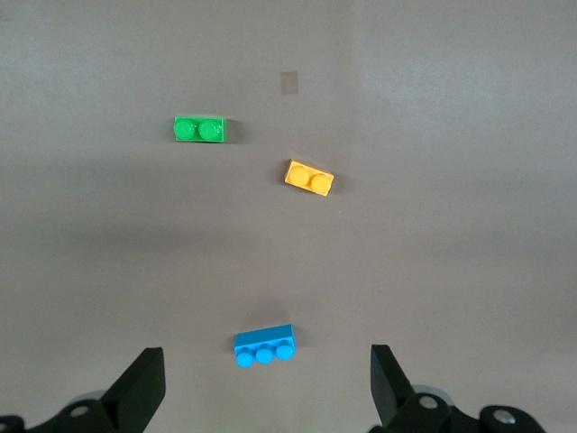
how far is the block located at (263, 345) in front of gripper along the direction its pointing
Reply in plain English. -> Counting only the direction the gripper points, the block located at (263, 345) is ahead of the jaw tips by 0.373 meters.
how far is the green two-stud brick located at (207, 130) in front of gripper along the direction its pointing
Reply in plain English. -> Counting only the direction the gripper points, the green two-stud brick located at (207, 130) is ahead of the jaw tips by 0.296 meters.
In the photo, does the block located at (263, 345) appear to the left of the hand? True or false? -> True
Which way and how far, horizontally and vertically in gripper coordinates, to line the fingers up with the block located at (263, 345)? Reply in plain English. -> The sideways and vertical offset from the gripper's axis to the block located at (263, 345) is 0.034 meters to the left and 0.168 meters down.
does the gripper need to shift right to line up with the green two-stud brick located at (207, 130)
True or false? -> False
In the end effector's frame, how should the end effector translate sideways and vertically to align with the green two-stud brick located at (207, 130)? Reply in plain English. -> The in-plane displacement from the gripper axis to the green two-stud brick located at (207, 130) amounts to 0.097 meters to the left and 0.152 meters up.
